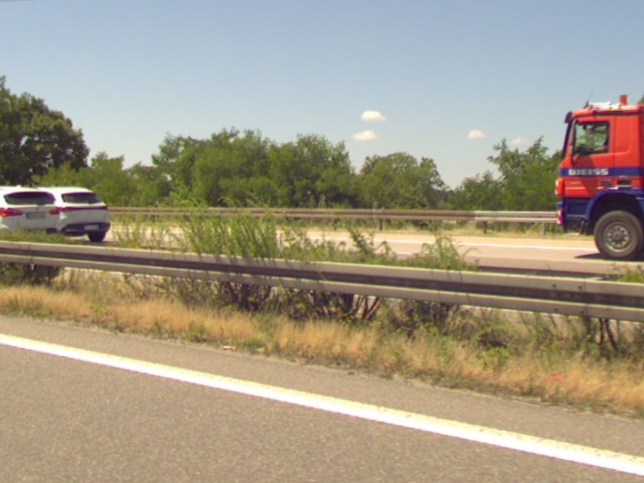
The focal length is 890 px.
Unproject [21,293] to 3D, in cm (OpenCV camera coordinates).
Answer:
(-398, 66, 1158)

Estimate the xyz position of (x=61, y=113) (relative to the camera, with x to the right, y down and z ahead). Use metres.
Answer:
(-18.08, -8.60, 59.99)

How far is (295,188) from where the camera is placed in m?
36.2

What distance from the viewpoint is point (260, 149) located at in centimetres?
3905

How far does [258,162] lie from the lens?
127 feet

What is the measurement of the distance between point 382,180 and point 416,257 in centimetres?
2793

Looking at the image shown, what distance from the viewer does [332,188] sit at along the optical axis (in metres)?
36.2

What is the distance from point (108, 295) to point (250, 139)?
27955 millimetres

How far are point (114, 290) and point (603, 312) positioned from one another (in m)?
6.87

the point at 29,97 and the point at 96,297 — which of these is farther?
the point at 29,97

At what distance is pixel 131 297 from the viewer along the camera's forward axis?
1143 cm

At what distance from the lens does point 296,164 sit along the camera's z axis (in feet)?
120

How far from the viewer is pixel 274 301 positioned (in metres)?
10.0

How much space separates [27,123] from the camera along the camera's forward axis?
186ft

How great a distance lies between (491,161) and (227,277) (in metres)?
27.8

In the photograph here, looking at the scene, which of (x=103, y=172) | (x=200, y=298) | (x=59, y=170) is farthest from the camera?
(x=59, y=170)

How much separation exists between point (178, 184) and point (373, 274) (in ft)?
106

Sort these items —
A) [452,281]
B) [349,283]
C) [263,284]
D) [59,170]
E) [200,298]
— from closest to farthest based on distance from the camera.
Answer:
[452,281], [349,283], [263,284], [200,298], [59,170]

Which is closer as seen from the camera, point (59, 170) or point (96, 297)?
point (96, 297)

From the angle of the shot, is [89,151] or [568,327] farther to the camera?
[89,151]

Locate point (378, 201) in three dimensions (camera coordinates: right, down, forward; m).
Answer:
(2.23, -1.56, 35.55)

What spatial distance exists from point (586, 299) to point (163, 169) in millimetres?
37746

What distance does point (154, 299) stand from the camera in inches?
441
